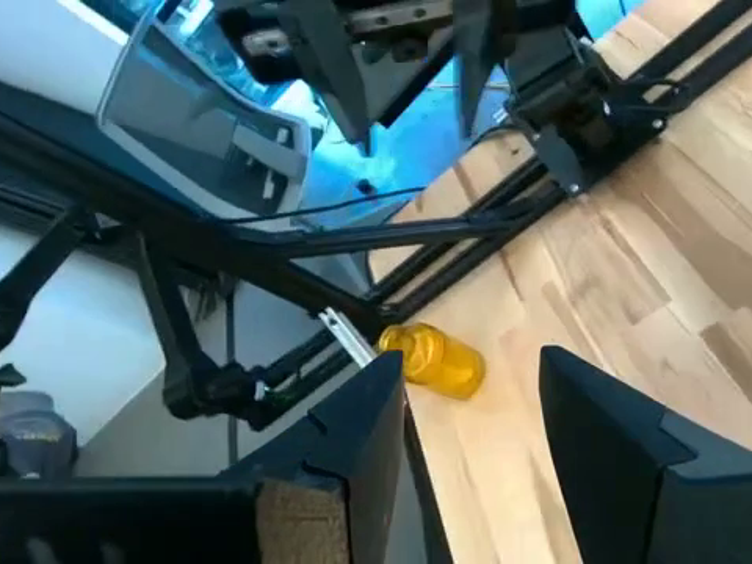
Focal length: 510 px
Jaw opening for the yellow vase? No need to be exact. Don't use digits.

six centimetres

